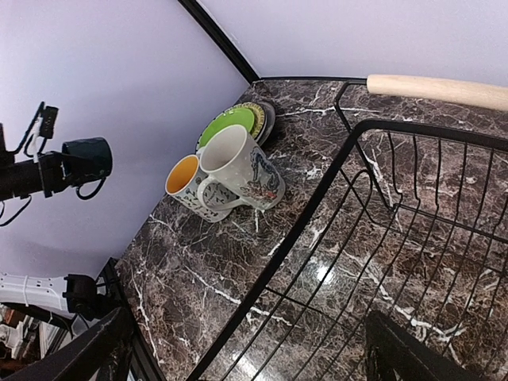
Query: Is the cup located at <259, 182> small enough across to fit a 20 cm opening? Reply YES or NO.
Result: YES
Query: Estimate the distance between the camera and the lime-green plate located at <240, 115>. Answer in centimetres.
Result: 62.7 cm
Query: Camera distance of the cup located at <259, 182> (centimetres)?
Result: 42.6 cm
